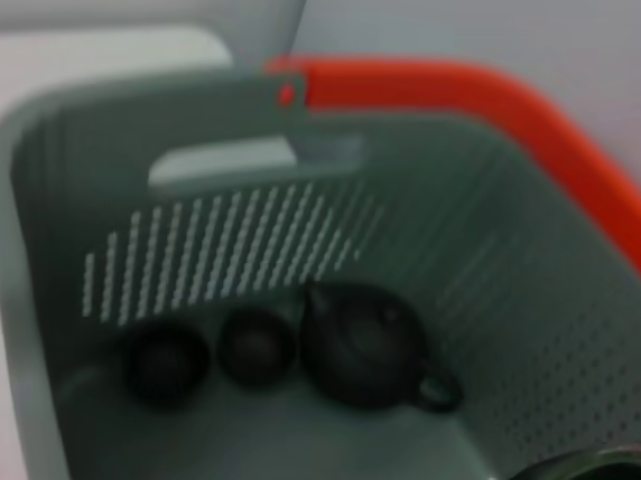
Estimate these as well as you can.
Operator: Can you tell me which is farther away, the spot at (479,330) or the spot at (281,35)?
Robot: spot at (281,35)
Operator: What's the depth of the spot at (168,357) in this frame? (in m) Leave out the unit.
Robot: 0.376
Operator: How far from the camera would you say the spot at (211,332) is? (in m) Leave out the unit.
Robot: 0.401
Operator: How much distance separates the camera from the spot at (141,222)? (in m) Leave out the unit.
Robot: 0.312
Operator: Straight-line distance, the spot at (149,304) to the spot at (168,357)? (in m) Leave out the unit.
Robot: 0.033
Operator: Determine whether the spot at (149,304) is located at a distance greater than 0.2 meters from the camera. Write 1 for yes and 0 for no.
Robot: 1
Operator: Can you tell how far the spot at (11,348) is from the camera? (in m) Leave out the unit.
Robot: 0.202
